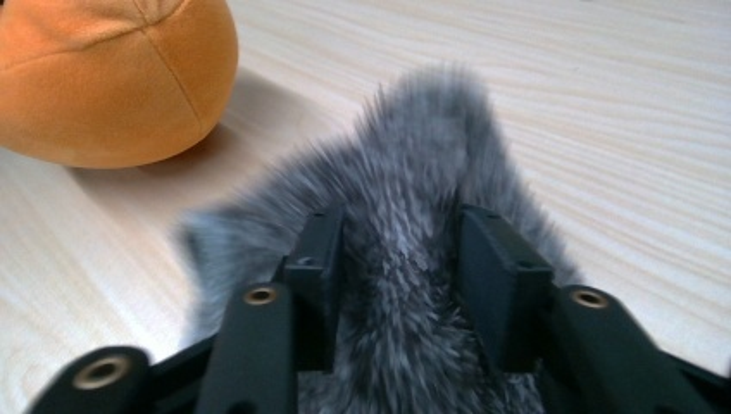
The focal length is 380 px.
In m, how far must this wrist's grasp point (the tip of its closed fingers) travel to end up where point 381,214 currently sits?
0.014

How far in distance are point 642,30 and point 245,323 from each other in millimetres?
327

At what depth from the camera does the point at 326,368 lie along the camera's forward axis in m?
0.076

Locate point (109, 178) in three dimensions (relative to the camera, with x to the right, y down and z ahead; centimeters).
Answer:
(-15.1, -1.8, 22.1)

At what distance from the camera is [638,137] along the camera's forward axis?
0.644 feet

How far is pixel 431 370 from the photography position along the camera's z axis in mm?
87

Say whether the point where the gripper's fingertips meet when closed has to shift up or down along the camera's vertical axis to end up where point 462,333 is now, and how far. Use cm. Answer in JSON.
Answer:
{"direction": "down", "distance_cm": 2.3}

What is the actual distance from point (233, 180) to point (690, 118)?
25.2 cm

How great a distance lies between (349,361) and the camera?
0.304 feet

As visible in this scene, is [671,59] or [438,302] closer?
[438,302]

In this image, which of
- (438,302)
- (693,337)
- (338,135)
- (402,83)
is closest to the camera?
(438,302)

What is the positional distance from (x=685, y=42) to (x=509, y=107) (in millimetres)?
137

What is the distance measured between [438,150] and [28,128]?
0.579 ft

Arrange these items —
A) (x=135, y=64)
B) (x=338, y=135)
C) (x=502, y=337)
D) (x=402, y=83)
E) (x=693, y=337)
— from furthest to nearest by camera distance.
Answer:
(x=402, y=83)
(x=338, y=135)
(x=135, y=64)
(x=693, y=337)
(x=502, y=337)

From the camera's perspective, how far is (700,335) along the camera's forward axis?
13.3cm

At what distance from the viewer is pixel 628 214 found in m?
0.167

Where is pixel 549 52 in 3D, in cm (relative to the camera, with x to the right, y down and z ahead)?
(12.7, -10.7, 25.6)

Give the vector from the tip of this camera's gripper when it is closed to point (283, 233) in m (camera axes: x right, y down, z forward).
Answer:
(-0.039, 0.001, 0.027)

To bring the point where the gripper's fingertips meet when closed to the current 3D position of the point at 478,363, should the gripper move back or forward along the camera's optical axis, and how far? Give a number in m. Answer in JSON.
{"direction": "back", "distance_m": 0.024}

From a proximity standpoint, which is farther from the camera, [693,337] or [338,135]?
[338,135]

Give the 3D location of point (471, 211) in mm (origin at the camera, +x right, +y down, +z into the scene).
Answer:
(28, 1, 97)

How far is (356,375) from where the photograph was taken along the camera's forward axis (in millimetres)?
90

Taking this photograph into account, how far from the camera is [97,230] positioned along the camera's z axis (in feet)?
0.644

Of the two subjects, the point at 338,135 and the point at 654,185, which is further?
the point at 338,135

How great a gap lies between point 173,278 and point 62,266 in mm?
61

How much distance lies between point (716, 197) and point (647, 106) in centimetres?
6.8

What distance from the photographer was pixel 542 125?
210mm
